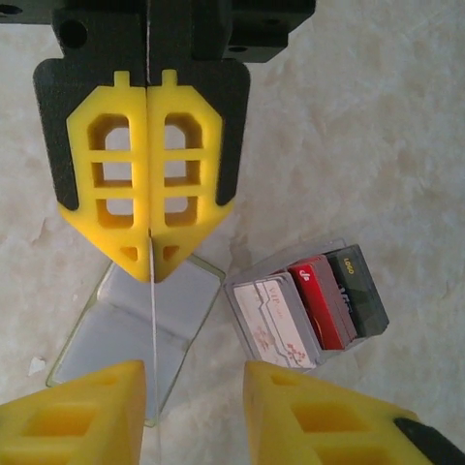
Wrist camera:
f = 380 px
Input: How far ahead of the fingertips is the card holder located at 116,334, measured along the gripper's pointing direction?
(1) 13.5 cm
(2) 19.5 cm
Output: 2
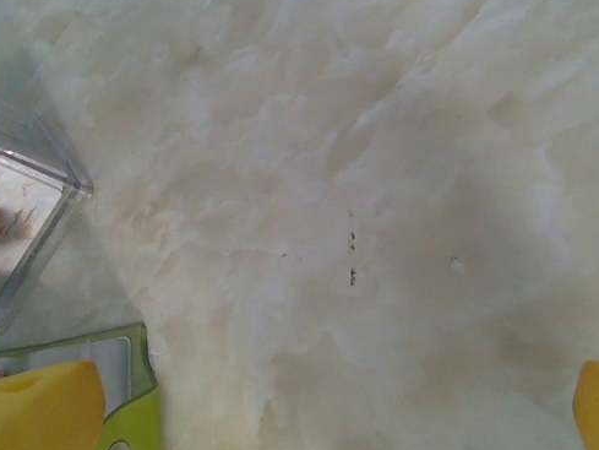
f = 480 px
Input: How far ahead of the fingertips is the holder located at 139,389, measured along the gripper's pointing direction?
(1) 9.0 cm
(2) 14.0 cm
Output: 1
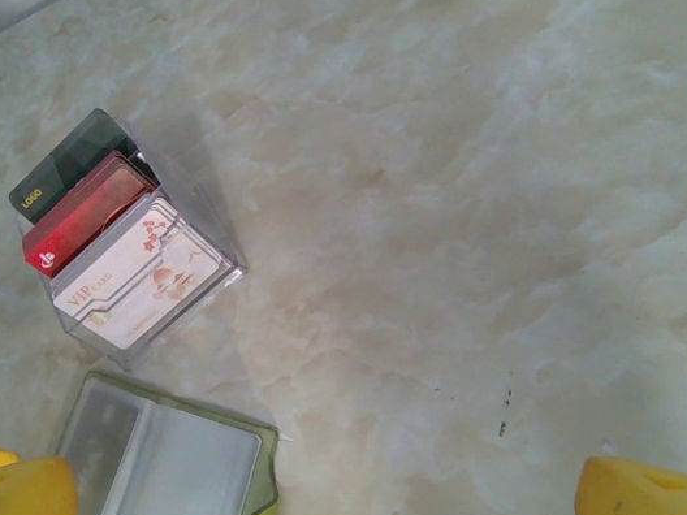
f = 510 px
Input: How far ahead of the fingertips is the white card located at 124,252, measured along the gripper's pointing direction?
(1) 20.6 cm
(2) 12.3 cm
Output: 1
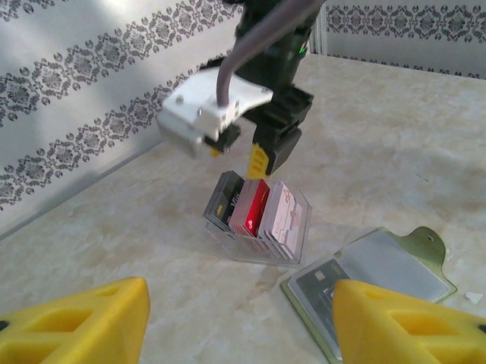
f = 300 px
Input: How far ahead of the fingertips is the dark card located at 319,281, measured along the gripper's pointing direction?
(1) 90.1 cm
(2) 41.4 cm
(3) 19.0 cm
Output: 3
